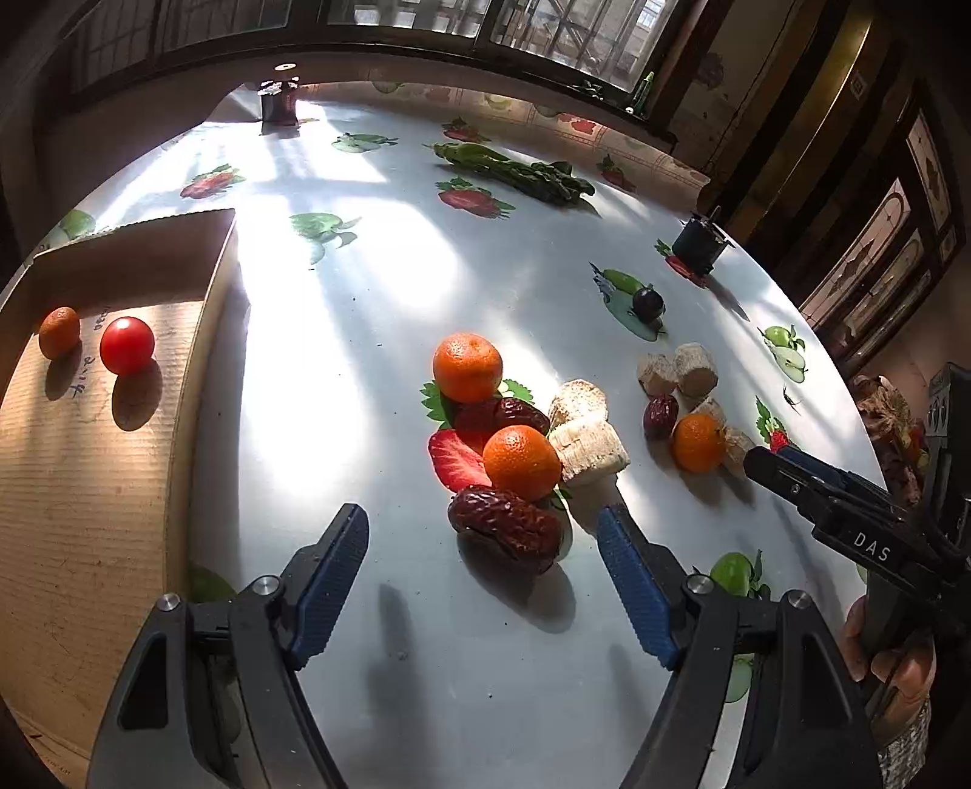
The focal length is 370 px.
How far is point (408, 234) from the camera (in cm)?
24.9
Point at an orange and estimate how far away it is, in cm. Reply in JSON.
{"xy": [521, 462], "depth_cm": 14.3}
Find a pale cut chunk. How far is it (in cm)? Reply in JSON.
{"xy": [590, 449], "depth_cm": 15.3}
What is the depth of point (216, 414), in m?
0.138
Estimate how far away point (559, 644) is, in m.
0.127
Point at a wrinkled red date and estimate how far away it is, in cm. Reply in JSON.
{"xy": [505, 530], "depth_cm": 12.5}
